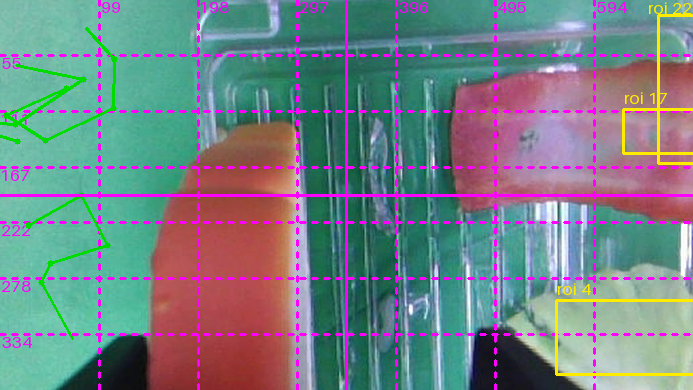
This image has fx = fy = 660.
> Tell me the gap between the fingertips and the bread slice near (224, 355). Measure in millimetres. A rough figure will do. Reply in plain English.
roughly 35 millimeters
